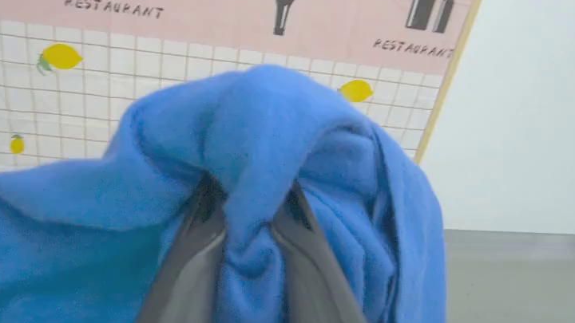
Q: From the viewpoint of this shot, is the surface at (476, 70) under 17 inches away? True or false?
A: False.
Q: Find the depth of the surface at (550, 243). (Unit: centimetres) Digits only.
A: 151.9
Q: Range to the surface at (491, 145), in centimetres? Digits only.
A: 120.5
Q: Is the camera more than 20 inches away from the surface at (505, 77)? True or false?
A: True.
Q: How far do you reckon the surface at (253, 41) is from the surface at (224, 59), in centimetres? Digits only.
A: 6.6
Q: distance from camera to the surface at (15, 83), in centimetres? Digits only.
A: 67.3
